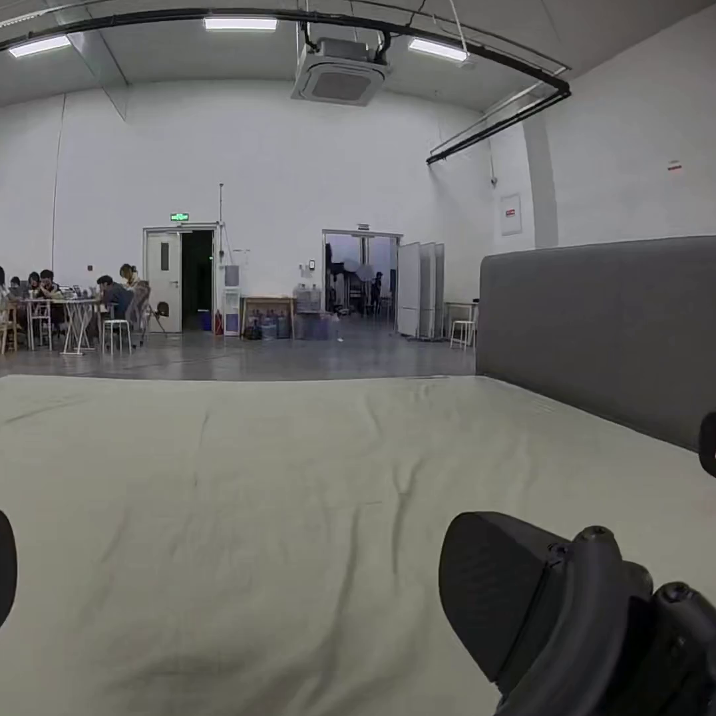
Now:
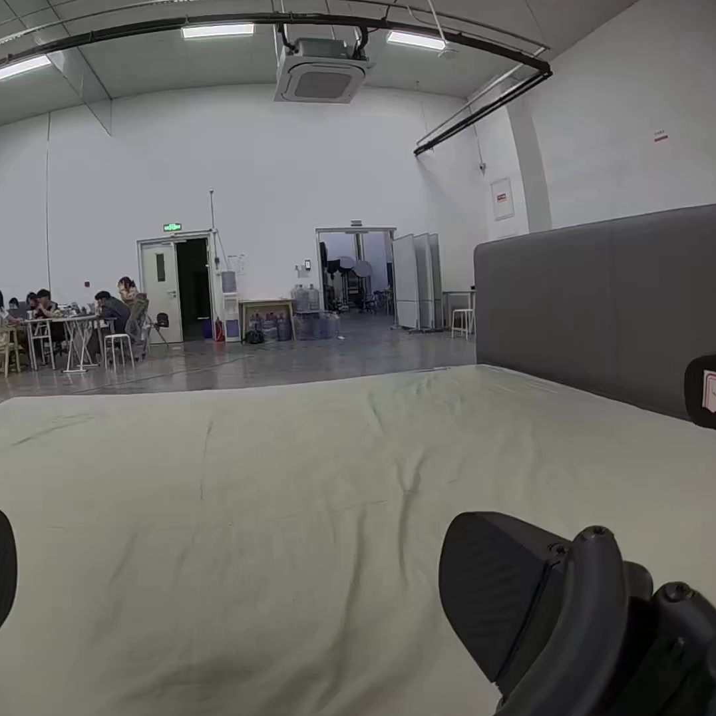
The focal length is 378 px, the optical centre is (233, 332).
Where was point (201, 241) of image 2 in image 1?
[207, 233]
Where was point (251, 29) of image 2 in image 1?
[274, 25]
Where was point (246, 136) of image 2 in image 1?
[260, 132]
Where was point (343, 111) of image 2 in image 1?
[359, 114]
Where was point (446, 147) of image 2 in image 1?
[459, 158]
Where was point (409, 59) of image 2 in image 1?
[429, 67]
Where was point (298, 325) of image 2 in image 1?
[298, 324]
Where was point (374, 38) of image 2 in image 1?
[397, 44]
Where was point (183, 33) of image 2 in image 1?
[206, 24]
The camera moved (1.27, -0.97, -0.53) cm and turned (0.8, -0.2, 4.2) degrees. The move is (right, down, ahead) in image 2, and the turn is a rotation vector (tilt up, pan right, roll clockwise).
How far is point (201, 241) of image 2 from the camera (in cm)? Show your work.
Same point in image 1: (207, 233)
Lens distortion: small
With the camera's turn undone = (207, 233) rotated by (-0.8, 0.2, -4.2) degrees = (201, 241)
Parallax in x = 201 - 201 = 0 px, too small to triangulate
Depth by eye ≈ 754.9 cm
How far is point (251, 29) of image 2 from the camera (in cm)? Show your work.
Same point in image 1: (274, 25)
Lens distortion: too large to triangulate
Depth by eye ≈ 500.8 cm
